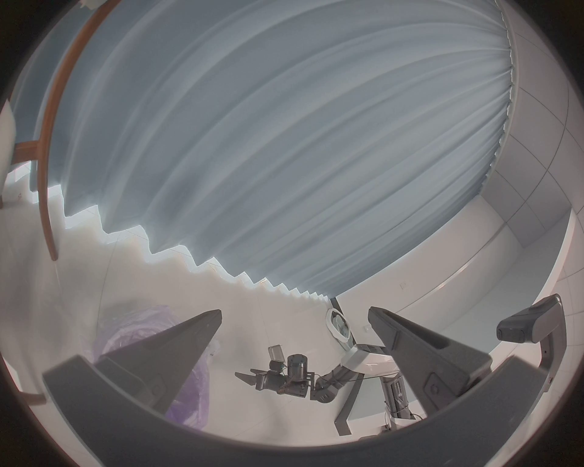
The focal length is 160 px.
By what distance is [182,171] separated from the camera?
37.6 centimetres

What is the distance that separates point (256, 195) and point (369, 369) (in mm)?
605

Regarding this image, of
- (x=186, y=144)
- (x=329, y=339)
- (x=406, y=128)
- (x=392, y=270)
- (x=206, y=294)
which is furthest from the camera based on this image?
(x=392, y=270)

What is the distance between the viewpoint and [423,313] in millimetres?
1373

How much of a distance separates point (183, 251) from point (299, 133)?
2.301ft

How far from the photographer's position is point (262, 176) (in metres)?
0.503

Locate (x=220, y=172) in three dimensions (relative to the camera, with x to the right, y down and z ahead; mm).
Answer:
(-186, -159, 371)

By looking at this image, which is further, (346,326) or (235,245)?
(346,326)

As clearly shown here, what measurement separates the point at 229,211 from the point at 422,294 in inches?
83.82

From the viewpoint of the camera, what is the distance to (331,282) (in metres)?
1.393

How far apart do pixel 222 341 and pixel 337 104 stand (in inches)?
38.71

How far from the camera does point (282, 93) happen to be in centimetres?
30.2

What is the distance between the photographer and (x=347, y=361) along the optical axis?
31.0cm

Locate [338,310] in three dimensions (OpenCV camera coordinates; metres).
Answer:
(0.610, 1.010, 1.911)

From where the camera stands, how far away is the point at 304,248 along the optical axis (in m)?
0.825

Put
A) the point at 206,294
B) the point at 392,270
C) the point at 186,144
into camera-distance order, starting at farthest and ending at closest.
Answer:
the point at 392,270 > the point at 206,294 > the point at 186,144

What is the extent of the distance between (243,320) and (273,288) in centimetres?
42.3

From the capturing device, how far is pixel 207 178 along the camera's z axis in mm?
372

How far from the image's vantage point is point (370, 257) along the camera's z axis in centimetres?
123.2

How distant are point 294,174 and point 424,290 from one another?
6.598 feet

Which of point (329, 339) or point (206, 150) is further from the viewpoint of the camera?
point (329, 339)

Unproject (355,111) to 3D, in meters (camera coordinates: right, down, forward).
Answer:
(0.201, -0.390, 0.401)

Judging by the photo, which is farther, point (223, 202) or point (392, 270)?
point (392, 270)
